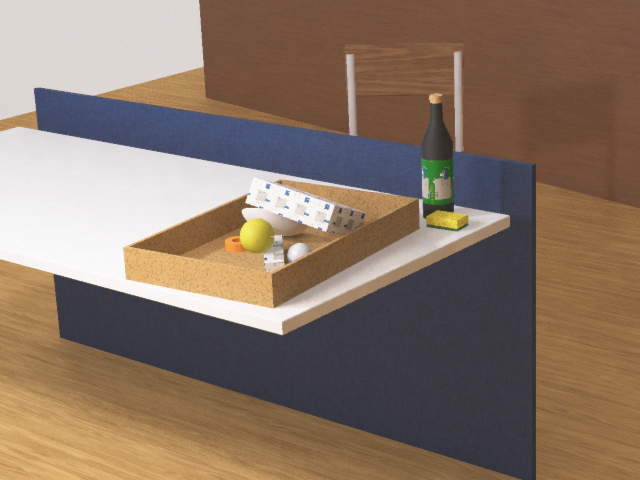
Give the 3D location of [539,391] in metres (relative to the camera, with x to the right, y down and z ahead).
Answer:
(0.655, 0.452, 4.449)

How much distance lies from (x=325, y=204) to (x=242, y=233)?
0.193m

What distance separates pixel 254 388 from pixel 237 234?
104.3 centimetres

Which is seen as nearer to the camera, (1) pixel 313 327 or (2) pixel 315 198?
(2) pixel 315 198

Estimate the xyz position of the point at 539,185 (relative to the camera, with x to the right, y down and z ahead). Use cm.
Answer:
(96.1, -23.9, 652.8)

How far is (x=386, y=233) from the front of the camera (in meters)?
3.415

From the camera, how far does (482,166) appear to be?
12.236ft

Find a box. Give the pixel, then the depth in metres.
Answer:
[304,207], 3.274 metres

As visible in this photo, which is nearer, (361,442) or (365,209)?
(365,209)

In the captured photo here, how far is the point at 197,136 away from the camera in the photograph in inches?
171.50

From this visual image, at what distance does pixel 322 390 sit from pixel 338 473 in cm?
36.4

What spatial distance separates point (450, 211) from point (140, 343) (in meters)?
1.531

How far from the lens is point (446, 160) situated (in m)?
3.554

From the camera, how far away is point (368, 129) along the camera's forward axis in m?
7.430

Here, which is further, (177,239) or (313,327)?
(313,327)

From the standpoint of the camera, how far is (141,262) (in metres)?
3.247

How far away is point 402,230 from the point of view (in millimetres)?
3475

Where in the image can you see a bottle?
[437, 162]

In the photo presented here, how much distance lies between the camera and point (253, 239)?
3254mm
